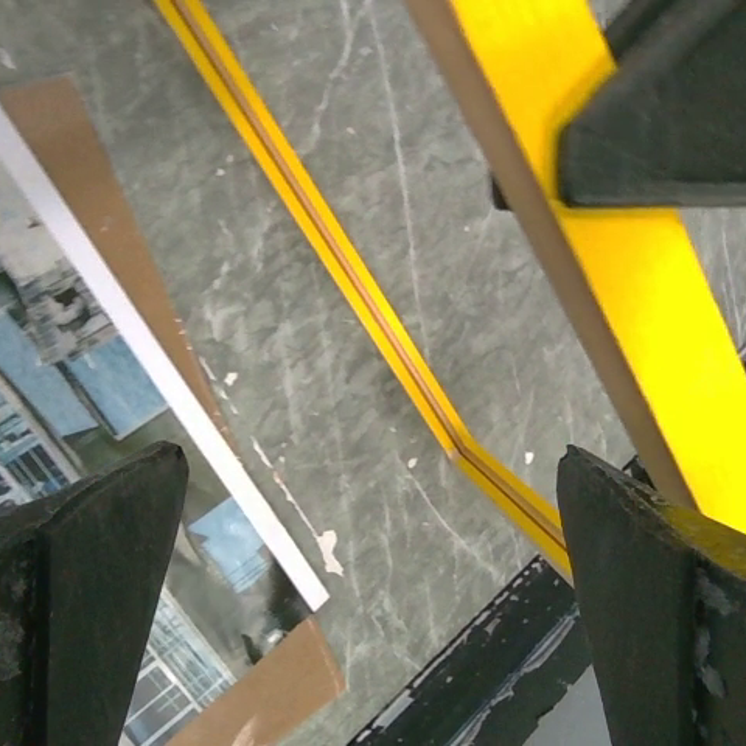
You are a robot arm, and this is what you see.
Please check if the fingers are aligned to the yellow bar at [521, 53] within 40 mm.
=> no
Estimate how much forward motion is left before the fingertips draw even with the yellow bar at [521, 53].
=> 17 mm
